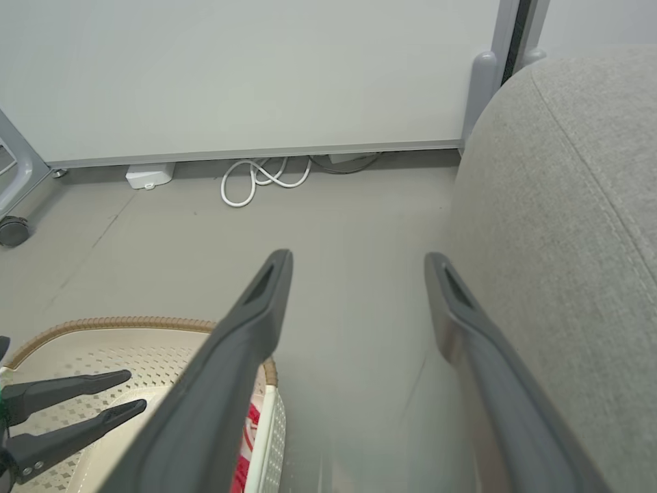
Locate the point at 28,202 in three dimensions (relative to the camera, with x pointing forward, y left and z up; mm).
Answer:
(834, 715, 105)

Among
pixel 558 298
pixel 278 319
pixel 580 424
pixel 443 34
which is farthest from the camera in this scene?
pixel 443 34

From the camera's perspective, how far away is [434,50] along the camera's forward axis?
52.4cm

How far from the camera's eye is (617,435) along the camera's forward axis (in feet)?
0.373

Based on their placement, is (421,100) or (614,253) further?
(421,100)

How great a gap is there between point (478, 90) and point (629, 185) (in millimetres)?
491

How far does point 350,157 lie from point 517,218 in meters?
0.577

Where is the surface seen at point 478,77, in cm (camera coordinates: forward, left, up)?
(54.2, -25.6, 29.1)

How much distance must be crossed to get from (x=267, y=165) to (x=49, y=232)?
1.576 ft

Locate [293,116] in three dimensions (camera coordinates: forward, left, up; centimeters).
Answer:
(64.2, 6.6, 24.8)

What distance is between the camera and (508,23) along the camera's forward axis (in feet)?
1.582

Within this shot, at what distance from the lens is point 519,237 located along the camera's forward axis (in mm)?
203

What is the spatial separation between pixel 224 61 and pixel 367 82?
0.245 meters

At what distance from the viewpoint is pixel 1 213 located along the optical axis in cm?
70.3

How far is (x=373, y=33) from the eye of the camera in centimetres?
51.7

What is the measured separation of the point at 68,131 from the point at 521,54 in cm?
88.2

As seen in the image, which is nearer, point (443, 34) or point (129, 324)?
point (129, 324)

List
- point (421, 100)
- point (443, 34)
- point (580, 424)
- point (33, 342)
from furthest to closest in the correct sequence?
point (421, 100) → point (443, 34) → point (33, 342) → point (580, 424)

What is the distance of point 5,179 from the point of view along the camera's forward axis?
0.938 m

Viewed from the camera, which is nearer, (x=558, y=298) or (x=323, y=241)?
(x=558, y=298)

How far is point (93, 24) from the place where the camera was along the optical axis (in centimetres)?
55.2

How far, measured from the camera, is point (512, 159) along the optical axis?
231 millimetres

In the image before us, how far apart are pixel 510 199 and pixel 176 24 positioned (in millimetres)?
582
